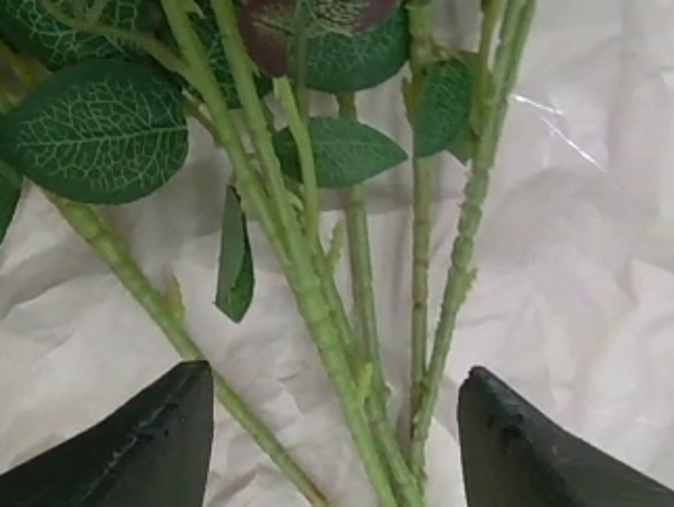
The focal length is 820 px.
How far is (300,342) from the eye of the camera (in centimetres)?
24.0

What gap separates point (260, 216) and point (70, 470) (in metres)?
0.104

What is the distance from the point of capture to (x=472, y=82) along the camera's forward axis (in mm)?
218

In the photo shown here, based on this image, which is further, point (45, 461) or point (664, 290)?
point (664, 290)

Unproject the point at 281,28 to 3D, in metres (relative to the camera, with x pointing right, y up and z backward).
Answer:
(-0.011, 0.044, -0.162)

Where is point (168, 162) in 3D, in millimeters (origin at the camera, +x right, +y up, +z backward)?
(-38, 21, -188)

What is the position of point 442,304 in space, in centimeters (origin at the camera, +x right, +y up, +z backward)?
(3.2, -1.5, -24.4)

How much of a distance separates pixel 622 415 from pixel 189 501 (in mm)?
221

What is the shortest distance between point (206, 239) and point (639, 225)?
0.493ft

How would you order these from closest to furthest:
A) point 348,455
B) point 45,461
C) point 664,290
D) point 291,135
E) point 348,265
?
point 45,461
point 291,135
point 348,265
point 348,455
point 664,290

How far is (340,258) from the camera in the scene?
0.235 metres

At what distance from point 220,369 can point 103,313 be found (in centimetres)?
3.8

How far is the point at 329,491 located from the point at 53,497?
0.610ft

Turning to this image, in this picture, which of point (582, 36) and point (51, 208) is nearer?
point (51, 208)

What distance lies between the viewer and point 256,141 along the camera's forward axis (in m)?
0.178

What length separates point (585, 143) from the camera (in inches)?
10.22

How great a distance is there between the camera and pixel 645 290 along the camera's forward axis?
0.945 ft

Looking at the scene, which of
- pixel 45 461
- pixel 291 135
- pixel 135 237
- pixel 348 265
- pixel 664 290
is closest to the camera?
pixel 45 461

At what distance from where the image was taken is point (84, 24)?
16.2 cm

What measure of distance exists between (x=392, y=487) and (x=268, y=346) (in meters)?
0.068

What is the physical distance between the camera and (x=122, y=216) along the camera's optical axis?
0.209 meters

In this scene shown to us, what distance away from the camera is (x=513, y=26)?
0.210 m

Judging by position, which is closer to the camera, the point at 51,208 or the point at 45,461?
the point at 45,461
